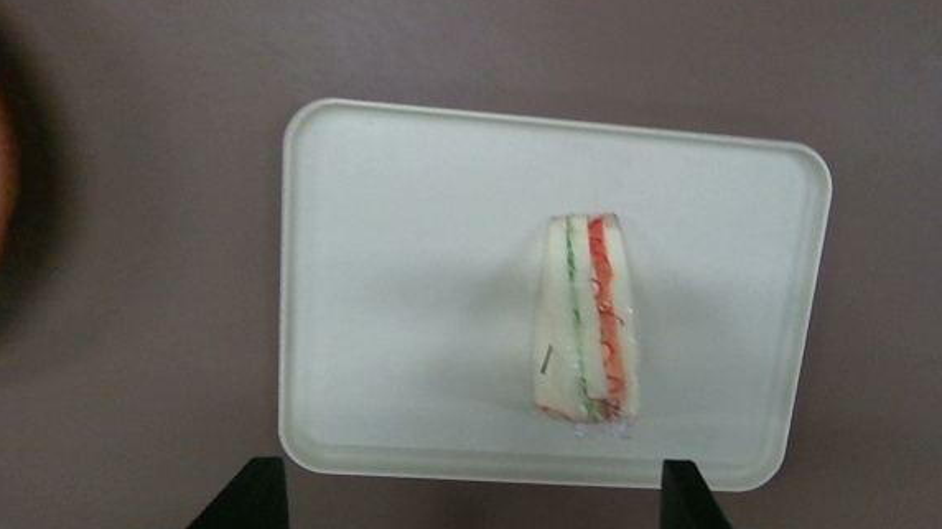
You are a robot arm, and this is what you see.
Q: What's the physical length of the tray, in millimeters? No need to be exact. Number only.
A: 386
Q: Wider than 500 mm? I mean the tray. Yes or no?
A: no
Q: If I drew a straight line from the sandwich at pixel x=583, y=318 to the tray at pixel x=392, y=272, how long would it be, in millimeters? No need to be exact. Number only.
A: 141
Q: What's the depth to the sandwich, in millimeters? No need to be exact. Number only.
A: 400
